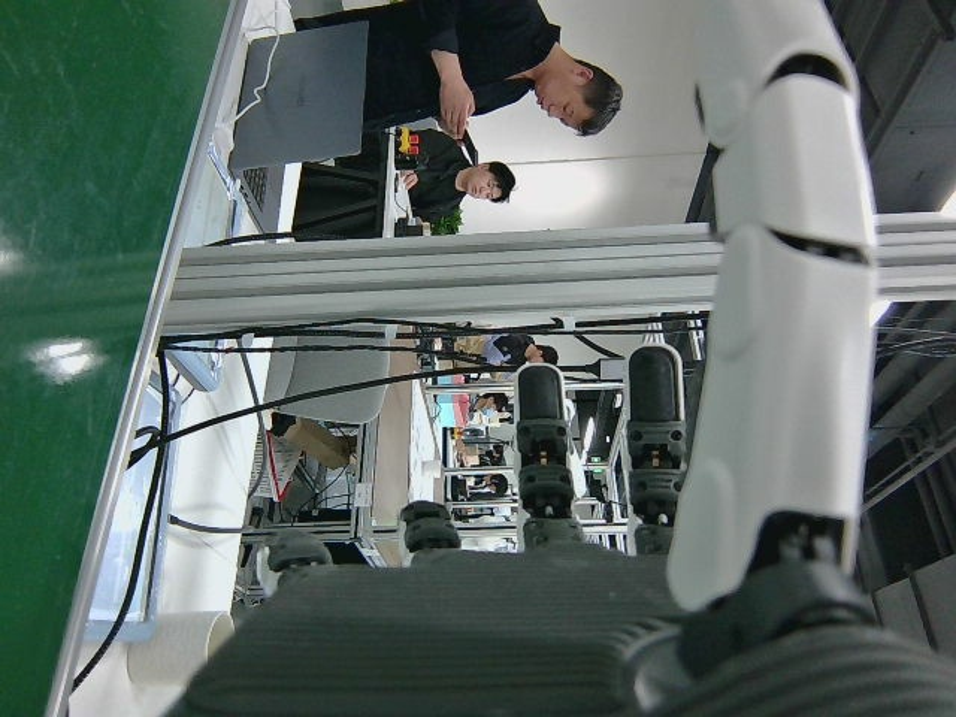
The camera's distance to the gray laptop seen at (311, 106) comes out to 1.116 m.
